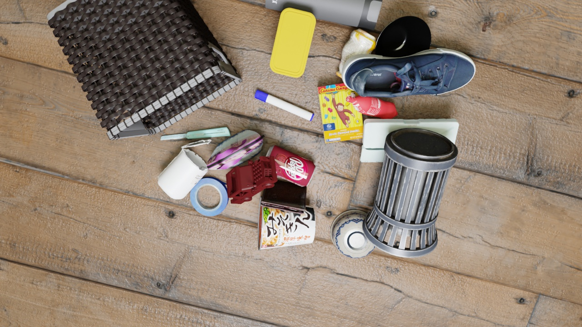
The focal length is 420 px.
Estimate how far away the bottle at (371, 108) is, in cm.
90.8
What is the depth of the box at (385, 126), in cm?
91.9
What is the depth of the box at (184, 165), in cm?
96.0
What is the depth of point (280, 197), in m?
0.927
